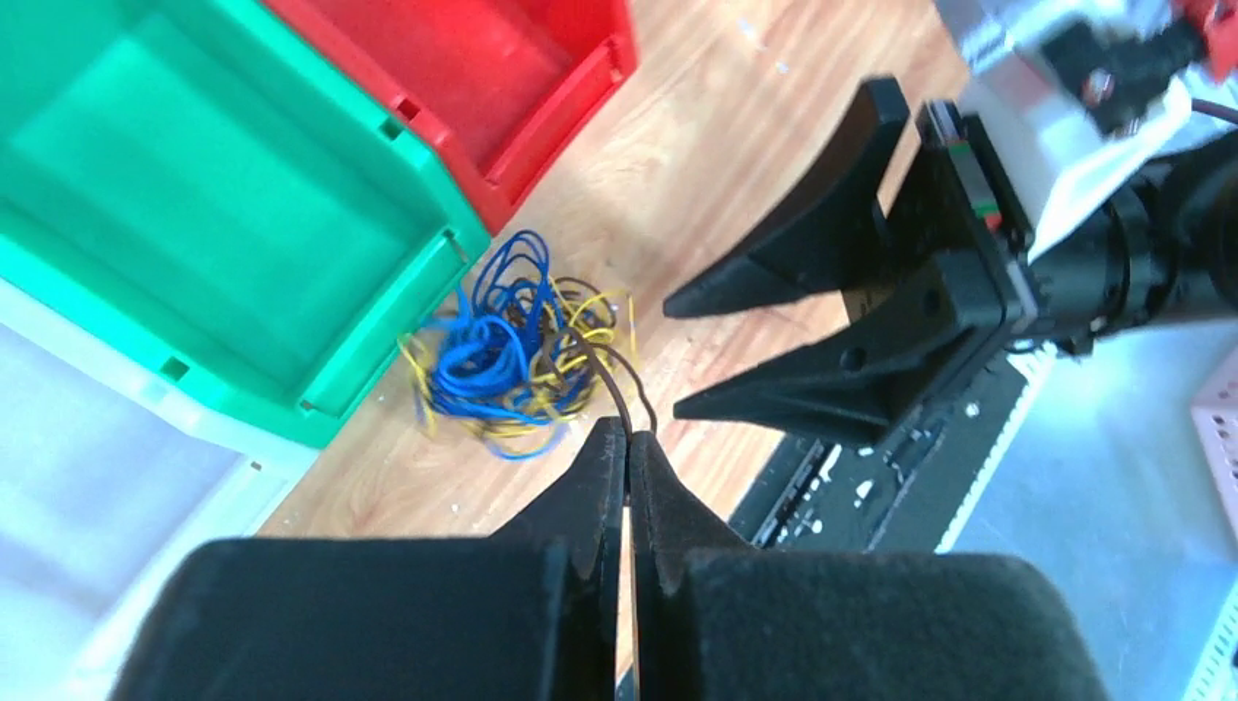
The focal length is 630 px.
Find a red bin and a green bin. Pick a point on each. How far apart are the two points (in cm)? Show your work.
Red bin: at (497, 72), depth ≈ 32.3 cm
Green bin: at (238, 225), depth ≈ 28.1 cm
Offset across the image ≈ 13.9 cm
Depth offset = 32.3 - 28.1 = 4.2 cm
Distance = sqrt(offset across the image^2 + depth offset^2) = sqrt(13.9^2 + 4.2^2) = 14.5 cm
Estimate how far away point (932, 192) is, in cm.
18.9
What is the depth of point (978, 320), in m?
0.16
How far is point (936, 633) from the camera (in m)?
0.03
